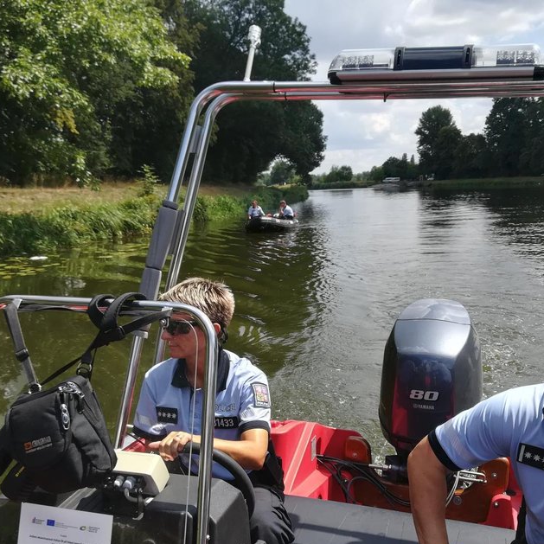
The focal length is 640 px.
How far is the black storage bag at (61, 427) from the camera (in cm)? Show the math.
Edge pixels: (40, 391), (79, 489)
True span: about 23.3 cm
Span in pixels = sqrt((79 - 40)^2 + (489 - 391)^2) = 105 px
Depth = focal length * true span / span in pixels = 640 * 23.3 / 105 = 142.0 cm
